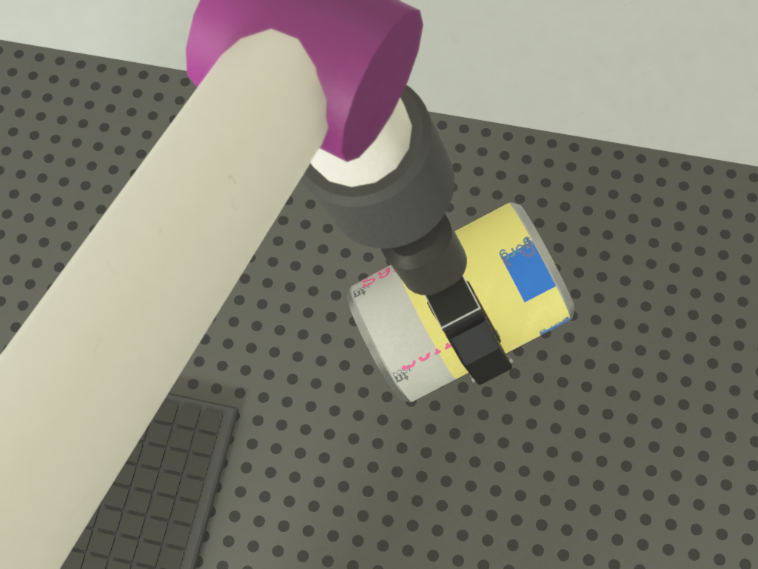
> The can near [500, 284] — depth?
Its depth is about 0.640 m.
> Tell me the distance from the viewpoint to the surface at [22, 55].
1.139 m or so.
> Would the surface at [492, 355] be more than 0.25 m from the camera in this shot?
yes
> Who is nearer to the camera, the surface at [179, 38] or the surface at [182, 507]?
It looks like the surface at [182, 507] is nearer.
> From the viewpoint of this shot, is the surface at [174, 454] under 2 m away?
yes
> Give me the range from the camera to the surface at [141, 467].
It's 0.971 m away.
